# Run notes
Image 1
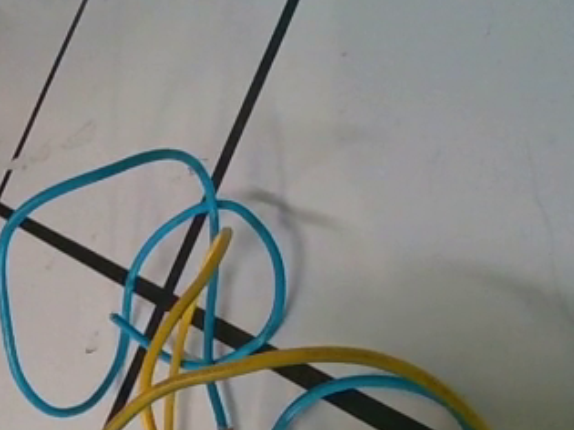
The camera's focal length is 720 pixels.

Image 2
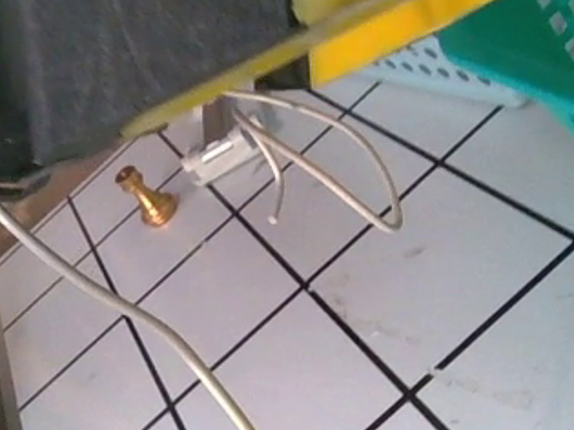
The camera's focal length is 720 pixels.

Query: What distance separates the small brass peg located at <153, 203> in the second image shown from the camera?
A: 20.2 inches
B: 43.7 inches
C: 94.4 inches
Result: A: 20.2 inches
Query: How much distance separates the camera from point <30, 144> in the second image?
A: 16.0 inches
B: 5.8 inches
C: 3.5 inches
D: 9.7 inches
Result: C: 3.5 inches
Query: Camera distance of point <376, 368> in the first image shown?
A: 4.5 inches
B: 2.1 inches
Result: A: 4.5 inches
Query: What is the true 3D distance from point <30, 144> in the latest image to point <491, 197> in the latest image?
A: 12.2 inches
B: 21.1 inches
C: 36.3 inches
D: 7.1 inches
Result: A: 12.2 inches
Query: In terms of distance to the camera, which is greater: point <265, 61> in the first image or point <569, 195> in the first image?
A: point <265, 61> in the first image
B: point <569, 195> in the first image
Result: A: point <265, 61> in the first image
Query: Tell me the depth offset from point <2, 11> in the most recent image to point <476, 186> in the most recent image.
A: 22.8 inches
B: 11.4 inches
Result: B: 11.4 inches
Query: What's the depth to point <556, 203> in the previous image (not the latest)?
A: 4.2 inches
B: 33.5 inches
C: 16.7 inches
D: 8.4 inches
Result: A: 4.2 inches
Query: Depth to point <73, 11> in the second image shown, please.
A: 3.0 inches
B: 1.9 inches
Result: A: 3.0 inches
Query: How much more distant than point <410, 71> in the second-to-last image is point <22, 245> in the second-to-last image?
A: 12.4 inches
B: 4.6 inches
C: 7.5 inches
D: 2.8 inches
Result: D: 2.8 inches
